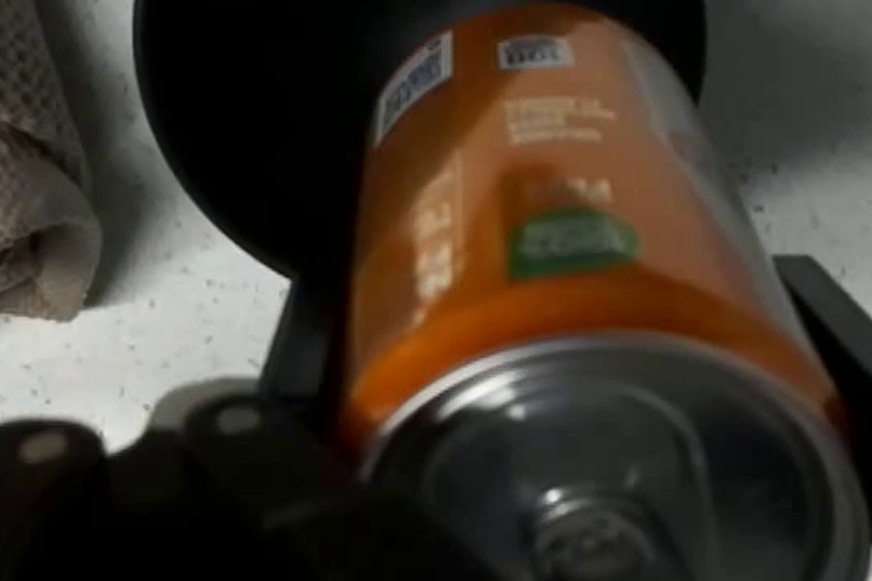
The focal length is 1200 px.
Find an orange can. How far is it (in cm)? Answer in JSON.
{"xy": [585, 366], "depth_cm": 12.4}
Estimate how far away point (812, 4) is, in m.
0.30
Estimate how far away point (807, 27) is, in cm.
30.3
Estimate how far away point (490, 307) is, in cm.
12.9
